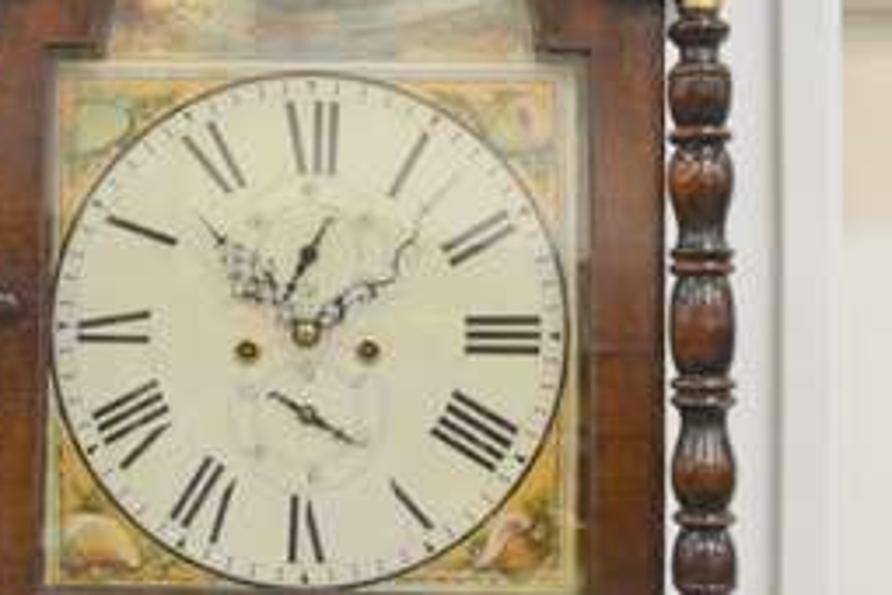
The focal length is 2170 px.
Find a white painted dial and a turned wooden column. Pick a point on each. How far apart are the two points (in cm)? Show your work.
White painted dial: at (309, 330), depth ≈ 137.7 cm
Turned wooden column: at (704, 337), depth ≈ 134.7 cm
Gap across the image ≈ 24.6 cm
Depth gap = 137.7 - 134.7 = 3.0 cm
Straight-line distance = √(gap across the image² + depth gap²) = √(24.6² + 3.0²) = 24.8 cm
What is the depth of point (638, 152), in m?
1.38
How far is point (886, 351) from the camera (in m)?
1.75
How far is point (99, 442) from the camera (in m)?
1.37
